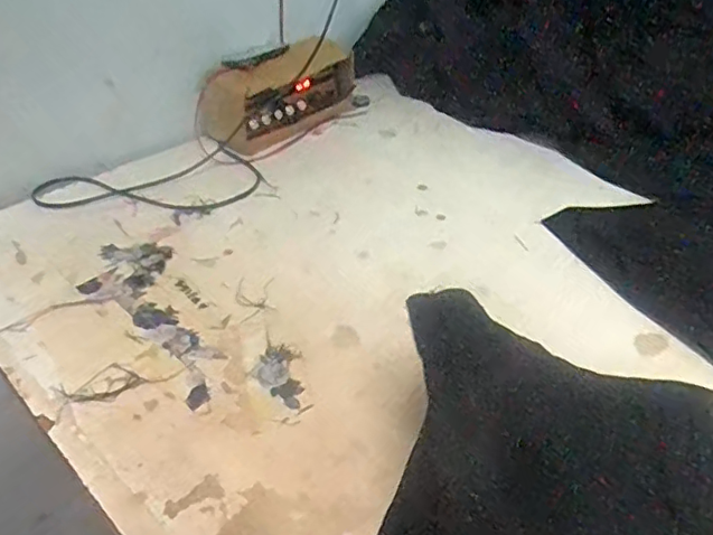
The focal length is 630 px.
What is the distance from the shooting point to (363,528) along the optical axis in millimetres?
373

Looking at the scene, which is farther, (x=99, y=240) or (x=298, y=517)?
(x=99, y=240)

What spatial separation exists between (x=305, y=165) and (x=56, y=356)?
0.333 meters

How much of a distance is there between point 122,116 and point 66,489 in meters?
0.520

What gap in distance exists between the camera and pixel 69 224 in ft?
1.947

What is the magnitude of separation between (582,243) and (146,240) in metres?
0.408

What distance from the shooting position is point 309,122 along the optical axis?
76.5 cm

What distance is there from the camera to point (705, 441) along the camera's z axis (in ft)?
1.199

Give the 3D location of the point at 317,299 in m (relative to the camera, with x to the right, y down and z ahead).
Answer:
(-0.033, 0.027, 0.530)

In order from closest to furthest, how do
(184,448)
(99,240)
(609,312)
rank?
(184,448) → (609,312) → (99,240)

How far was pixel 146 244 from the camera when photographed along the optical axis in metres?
0.592

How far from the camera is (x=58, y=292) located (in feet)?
1.751

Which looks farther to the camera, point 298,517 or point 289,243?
point 289,243

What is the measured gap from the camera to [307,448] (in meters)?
0.419

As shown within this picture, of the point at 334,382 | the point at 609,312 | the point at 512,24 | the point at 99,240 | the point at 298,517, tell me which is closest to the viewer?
the point at 298,517

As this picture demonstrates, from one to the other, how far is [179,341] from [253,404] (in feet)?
0.292

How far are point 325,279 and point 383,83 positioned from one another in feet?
1.305

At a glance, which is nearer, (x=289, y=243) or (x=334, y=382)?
(x=334, y=382)

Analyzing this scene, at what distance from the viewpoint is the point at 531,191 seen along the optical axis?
0.651 m

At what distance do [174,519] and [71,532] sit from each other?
2.076 feet

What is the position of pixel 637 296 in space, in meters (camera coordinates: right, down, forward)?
(0.238, 0.024, 0.537)

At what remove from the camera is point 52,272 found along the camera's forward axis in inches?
21.59

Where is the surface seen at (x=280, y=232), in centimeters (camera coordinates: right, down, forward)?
(-7.4, -3.4, 60.9)
